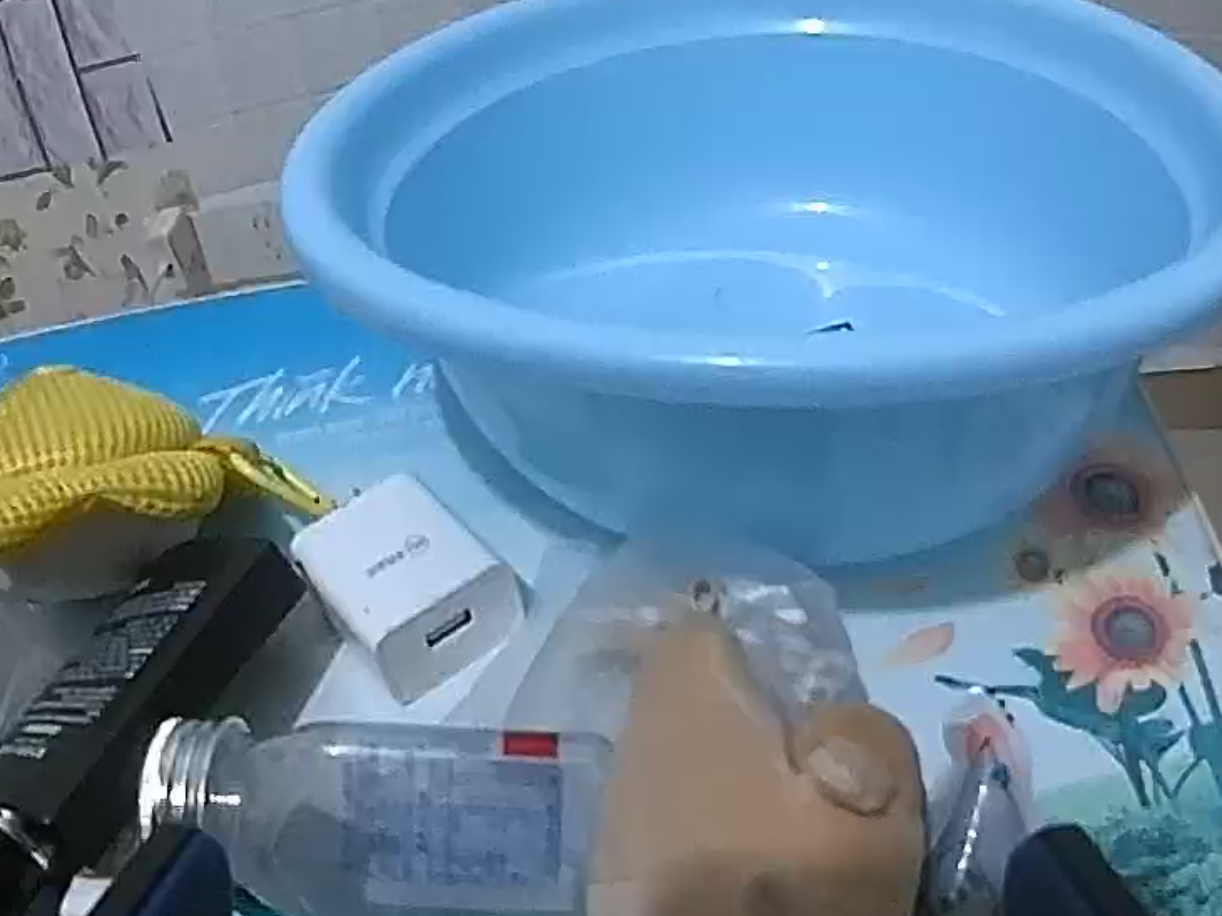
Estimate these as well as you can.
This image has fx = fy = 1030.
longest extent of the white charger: 5cm
